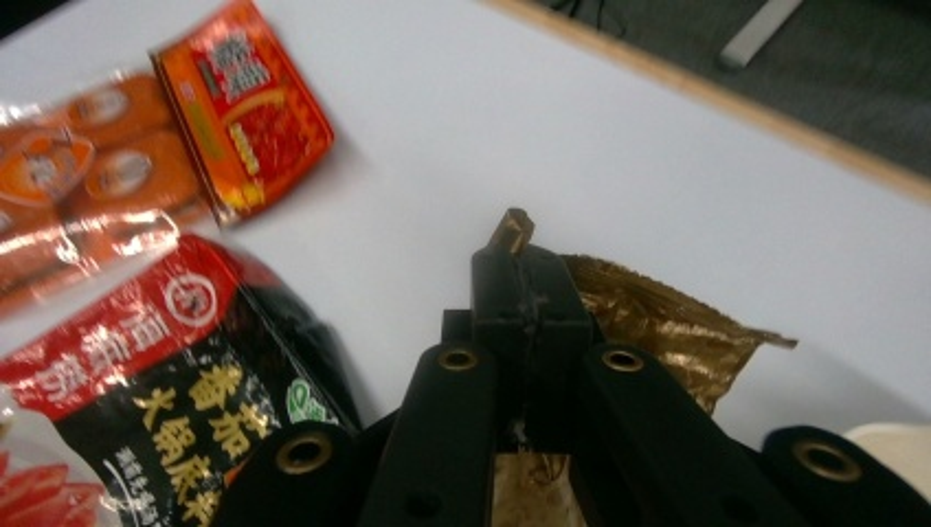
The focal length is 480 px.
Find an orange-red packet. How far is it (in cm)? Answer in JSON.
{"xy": [251, 115], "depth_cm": 31.8}
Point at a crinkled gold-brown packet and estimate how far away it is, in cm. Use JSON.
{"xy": [651, 317], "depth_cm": 11.2}
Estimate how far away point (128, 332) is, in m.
0.239
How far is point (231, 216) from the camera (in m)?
0.282
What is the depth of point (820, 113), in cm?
114.3
